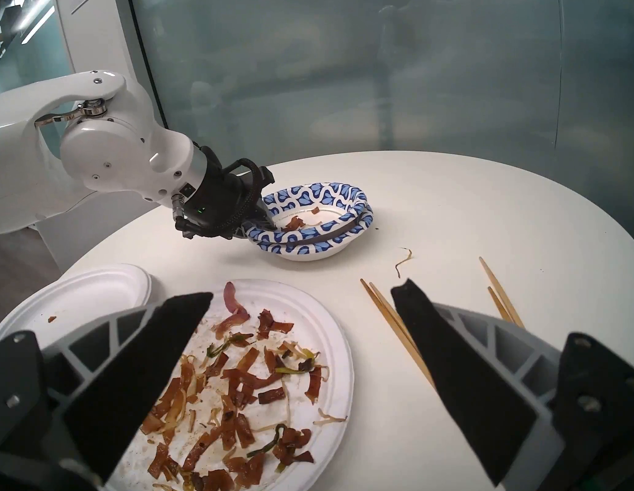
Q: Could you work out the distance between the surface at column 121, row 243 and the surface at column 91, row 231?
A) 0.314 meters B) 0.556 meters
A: B) 0.556 meters
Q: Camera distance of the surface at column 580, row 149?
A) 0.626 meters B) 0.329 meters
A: A) 0.626 meters
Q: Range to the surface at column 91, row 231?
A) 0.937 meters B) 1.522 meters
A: A) 0.937 meters
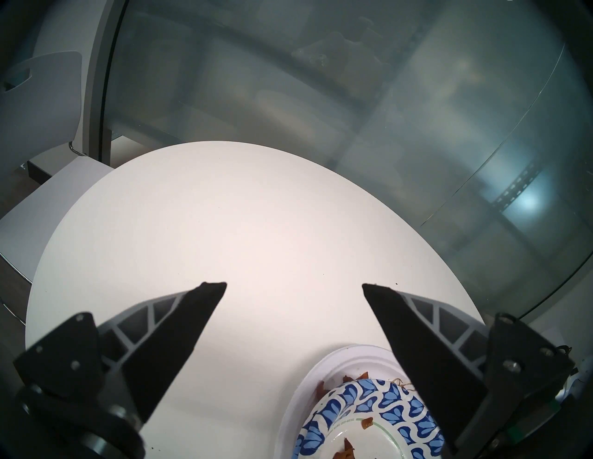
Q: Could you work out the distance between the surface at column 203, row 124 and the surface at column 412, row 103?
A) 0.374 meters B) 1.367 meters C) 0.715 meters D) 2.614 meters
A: C) 0.715 meters
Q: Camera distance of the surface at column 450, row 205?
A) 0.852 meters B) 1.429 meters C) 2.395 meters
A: A) 0.852 meters
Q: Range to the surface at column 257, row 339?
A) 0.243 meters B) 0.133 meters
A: A) 0.243 meters
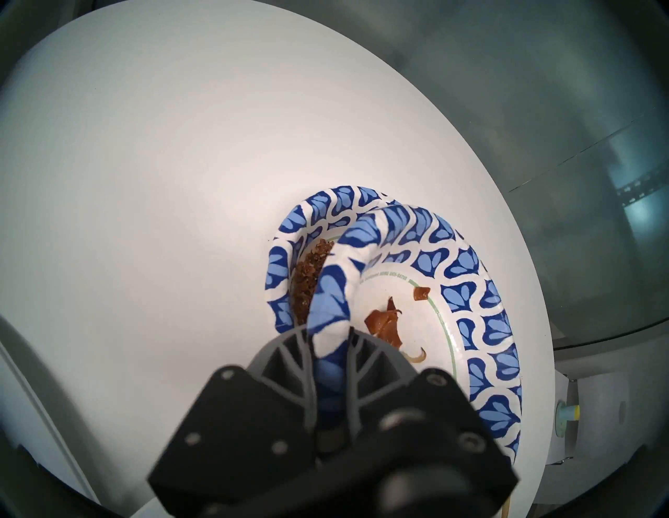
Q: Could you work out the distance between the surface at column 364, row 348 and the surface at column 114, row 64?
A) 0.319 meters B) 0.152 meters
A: A) 0.319 meters
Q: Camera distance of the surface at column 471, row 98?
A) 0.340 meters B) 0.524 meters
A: B) 0.524 meters
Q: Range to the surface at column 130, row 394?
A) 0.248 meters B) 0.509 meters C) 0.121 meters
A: C) 0.121 meters
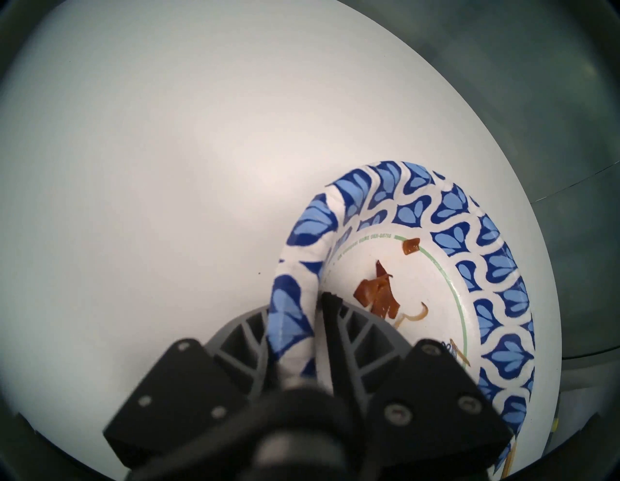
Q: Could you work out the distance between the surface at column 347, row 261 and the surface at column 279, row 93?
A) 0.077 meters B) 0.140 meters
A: B) 0.140 meters
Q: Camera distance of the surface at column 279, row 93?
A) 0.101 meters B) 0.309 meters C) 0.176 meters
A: C) 0.176 meters
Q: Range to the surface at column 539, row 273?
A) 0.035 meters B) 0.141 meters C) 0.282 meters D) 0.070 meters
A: C) 0.282 meters
